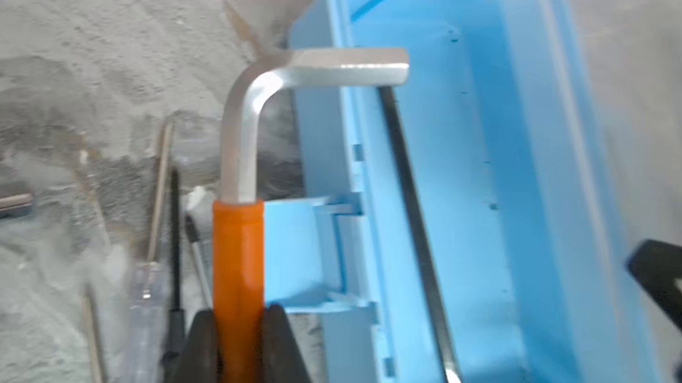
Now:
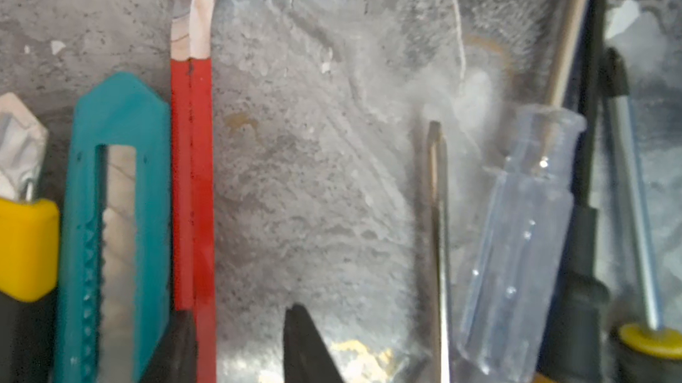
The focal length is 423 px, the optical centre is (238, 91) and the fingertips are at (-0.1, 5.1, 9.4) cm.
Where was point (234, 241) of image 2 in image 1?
out of view
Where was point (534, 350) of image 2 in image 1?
out of view
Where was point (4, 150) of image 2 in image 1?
out of view
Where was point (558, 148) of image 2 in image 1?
[152, 285]
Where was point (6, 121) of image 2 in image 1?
out of view
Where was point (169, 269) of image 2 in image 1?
out of view
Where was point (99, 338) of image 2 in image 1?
out of view
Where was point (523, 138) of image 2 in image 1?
[136, 282]
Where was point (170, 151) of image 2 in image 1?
out of view
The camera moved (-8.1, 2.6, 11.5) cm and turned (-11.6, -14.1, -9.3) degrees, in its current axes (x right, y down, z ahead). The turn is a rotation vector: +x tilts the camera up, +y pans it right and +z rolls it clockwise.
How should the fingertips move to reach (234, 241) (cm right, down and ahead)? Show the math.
Same point in image 1: out of view, so can't triangulate
Depth ≈ 11.5 cm
Right of the camera ≈ -0.1 cm
Down from the camera ≈ 3.8 cm
Offset = (right, down, depth) - fingertips = (-0.1, 3.8, 11.5) - (-0.1, 5.1, 9.4) = (0.0, -1.3, 2.1) cm
Between the fingers? no
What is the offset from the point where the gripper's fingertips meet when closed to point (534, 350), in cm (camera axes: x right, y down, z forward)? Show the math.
Same point in image 1: out of view, so can't triangulate
Depth ≈ 10.8 cm
Right of the camera ≈ 7.6 cm
Down from the camera ≈ 6.2 cm
Offset = (right, down, depth) - fingertips = (7.6, 6.2, 10.8) - (-0.1, 5.1, 9.4) = (7.7, 1.1, 1.4) cm
Between the fingers? no
